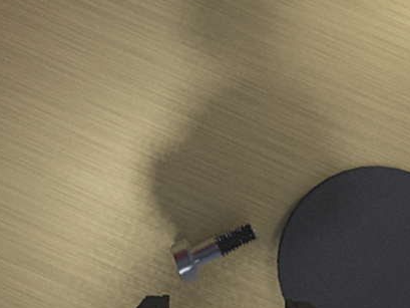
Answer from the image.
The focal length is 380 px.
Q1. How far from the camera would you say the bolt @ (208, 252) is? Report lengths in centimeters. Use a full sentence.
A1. From the viewpoint of this photo, the bolt @ (208, 252) is 16.3cm away.

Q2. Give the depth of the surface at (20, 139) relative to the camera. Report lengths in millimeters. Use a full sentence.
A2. The surface at (20, 139) has a depth from the camera of 170mm.

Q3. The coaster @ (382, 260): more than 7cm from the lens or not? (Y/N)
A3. Y.

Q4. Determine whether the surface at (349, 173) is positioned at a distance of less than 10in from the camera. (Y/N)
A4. Y.

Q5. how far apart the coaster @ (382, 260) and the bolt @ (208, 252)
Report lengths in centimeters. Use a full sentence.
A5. From the coaster @ (382, 260) to the bolt @ (208, 252) it is 7.9cm.

